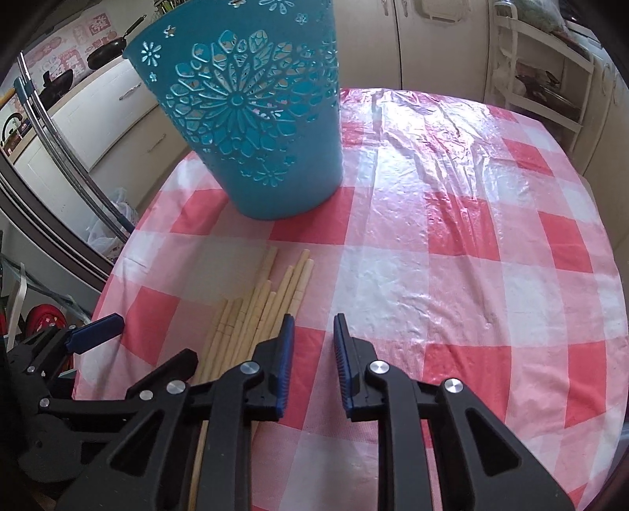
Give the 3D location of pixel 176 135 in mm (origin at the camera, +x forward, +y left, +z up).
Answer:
(1025, 752, 697)

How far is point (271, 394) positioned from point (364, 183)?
0.532 ft

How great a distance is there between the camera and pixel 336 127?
13.9 cm

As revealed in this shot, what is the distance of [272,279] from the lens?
0.499ft

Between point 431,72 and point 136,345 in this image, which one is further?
point 431,72

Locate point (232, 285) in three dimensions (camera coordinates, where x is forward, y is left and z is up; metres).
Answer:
(0.156, 0.055, -0.015)

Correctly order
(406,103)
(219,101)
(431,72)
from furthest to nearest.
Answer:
1. (431,72)
2. (406,103)
3. (219,101)

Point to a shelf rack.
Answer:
[550,71]

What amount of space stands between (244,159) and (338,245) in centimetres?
7.9

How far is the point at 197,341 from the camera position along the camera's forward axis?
0.138m

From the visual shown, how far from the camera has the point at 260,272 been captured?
0.157 meters

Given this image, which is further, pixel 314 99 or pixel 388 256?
pixel 388 256

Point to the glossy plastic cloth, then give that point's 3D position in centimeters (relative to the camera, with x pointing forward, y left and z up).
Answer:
(452, 204), at (15.4, -10.1, 4.3)

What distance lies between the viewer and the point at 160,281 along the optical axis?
0.560 ft

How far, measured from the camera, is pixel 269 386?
72mm

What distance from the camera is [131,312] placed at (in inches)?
6.26

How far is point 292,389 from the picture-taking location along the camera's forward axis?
0.114m

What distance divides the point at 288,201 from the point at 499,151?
0.720ft

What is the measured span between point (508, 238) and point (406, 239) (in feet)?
0.263
